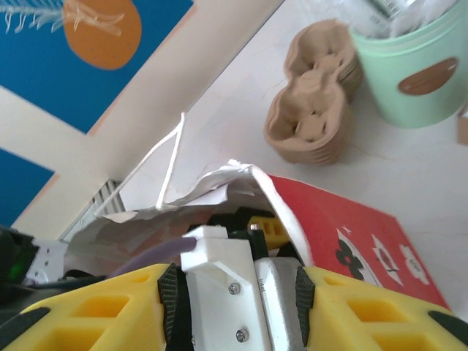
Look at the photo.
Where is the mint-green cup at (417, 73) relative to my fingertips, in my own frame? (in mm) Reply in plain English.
Looks like 192 millimetres to the right, 33 millimetres up and 252 millimetres forward.

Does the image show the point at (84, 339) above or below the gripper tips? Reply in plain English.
In the image, the point at (84, 339) is below the gripper tips.

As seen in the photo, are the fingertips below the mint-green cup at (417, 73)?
Yes.

